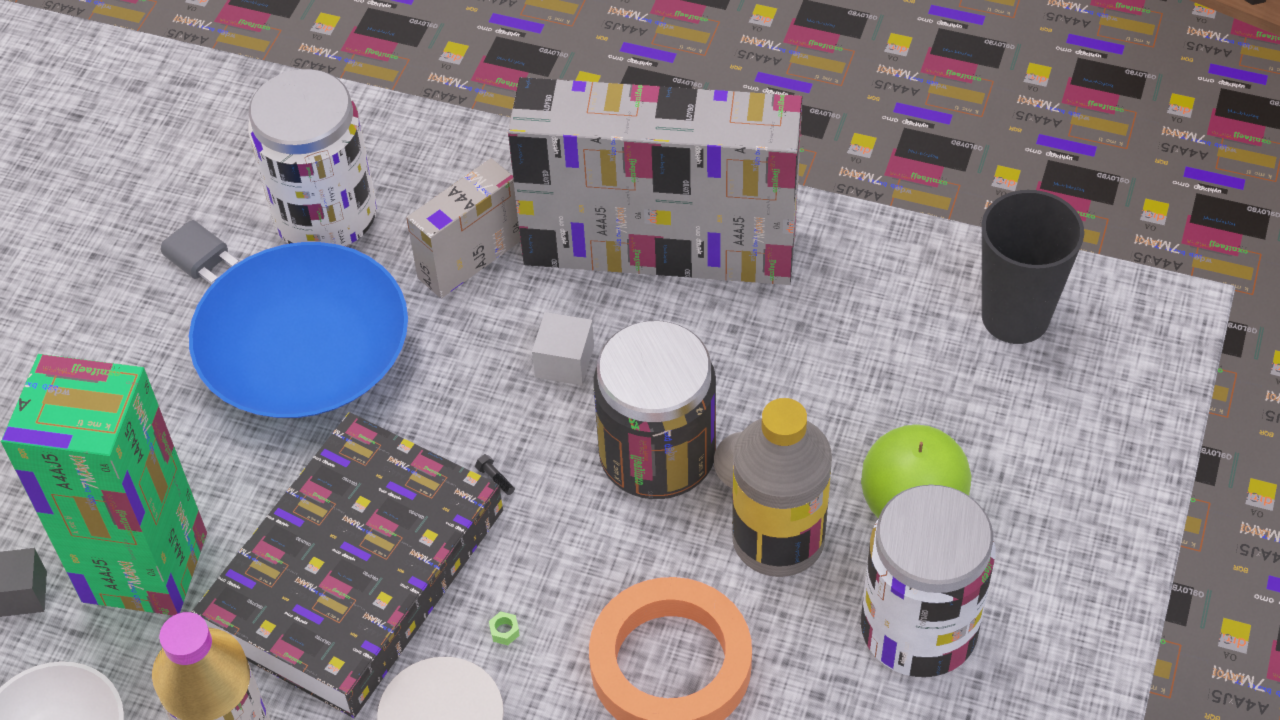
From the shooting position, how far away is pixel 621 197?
156.1 centimetres

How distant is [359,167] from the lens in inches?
63.33

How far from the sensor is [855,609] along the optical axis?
57.20 inches

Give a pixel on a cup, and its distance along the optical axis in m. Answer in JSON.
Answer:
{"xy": [1031, 241], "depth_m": 1.569}

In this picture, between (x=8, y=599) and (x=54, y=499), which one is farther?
(x=8, y=599)

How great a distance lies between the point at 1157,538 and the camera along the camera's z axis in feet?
4.855

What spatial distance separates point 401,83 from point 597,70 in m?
0.252

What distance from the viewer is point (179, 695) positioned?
1.298 metres

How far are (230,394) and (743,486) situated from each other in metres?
0.410

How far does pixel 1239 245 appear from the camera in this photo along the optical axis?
8.030 ft

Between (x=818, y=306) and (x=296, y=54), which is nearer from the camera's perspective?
(x=818, y=306)

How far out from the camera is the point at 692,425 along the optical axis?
144.2 cm

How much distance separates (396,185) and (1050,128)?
3.712 feet

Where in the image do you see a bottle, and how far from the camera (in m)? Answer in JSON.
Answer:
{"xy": [204, 673], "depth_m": 1.293}

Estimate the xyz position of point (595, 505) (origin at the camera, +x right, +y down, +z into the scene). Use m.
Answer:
(-0.033, 0.107, 1.510)

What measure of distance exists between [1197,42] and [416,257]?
140.2 centimetres

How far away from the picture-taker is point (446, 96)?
262.7cm

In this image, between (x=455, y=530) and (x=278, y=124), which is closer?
(x=455, y=530)

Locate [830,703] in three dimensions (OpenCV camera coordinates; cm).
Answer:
(13.0, 23.5, 141.1)
